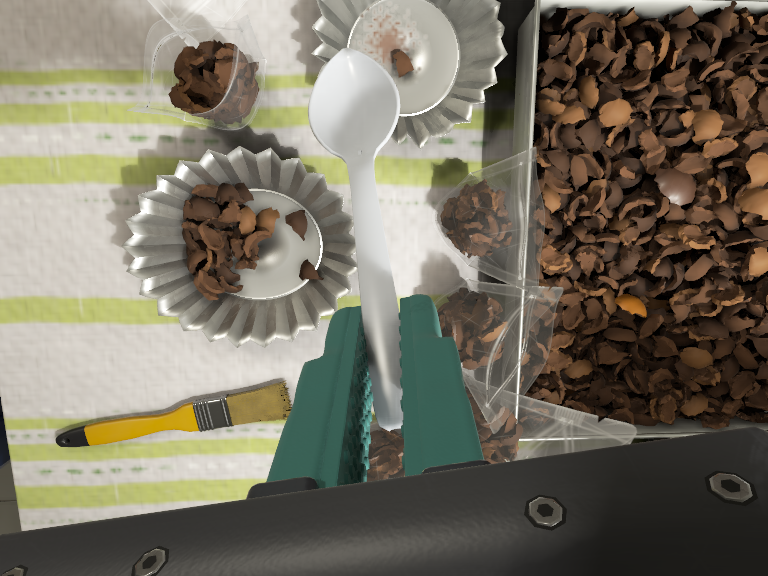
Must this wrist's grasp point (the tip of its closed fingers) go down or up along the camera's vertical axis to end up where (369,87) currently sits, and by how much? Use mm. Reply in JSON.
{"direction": "up", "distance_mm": 94}

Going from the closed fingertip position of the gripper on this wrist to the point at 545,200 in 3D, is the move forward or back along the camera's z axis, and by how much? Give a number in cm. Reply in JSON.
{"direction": "forward", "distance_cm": 17.7}

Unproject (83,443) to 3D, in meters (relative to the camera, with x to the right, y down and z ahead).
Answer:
(-0.248, 0.128, 0.379)

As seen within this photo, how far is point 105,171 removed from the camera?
1.148 ft

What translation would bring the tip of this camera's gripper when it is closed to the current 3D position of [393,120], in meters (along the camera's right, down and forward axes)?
(0.003, -0.076, 0.020)

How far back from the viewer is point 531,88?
0.31m

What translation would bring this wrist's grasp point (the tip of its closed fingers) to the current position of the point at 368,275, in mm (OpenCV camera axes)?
(-6, -17, -7)

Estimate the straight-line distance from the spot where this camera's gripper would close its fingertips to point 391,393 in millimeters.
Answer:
27

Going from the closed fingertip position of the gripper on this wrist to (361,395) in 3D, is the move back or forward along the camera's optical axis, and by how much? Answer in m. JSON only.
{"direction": "back", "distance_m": 0.036}

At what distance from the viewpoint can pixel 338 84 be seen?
0.19m

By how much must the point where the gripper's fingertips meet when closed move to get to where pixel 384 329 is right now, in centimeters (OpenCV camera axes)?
(-0.1, 0.0, -1.4)

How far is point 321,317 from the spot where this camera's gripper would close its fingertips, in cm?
23.3

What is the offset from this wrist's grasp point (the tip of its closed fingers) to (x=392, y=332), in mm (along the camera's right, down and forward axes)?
(2, 0, -14)

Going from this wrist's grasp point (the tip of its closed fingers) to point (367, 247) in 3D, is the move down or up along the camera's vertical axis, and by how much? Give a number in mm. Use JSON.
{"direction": "up", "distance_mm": 26}

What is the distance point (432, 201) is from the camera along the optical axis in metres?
0.37

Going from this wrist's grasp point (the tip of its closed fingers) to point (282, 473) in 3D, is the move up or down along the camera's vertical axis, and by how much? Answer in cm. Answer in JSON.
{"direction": "down", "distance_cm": 2.2}

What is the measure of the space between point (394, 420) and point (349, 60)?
145mm

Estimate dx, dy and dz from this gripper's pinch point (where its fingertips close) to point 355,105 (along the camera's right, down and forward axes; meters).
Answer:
(-0.013, -0.087, 0.034)
